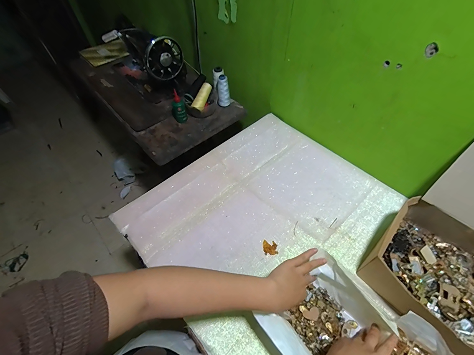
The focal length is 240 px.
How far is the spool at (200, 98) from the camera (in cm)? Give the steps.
Opposite edges: (209, 83), (196, 109)
True size ≈ 10.1 cm
Size in pixels = √((209 - 196)² + (109 - 83)²) = 29 px
Distance from the camera = focal length · true size / size in pixels = 240 · 10.1 / 29 = 83.6 cm
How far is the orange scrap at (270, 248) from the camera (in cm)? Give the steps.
Opposite edges: (262, 246), (277, 246)
True size ≈ 3.5 cm
Size in pixels = 277 - 262 = 15 px
Distance from the camera = focal length · true size / size in pixels = 240 · 3.5 / 15 = 56.0 cm
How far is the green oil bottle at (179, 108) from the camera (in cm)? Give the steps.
Opposite edges: (173, 89), (182, 123)
True size ≈ 12.3 cm
Size in pixels = √((182 - 173)² + (123 - 89)²) = 35 px
Distance from the camera = focal length · true size / size in pixels = 240 · 12.3 / 35 = 84.3 cm
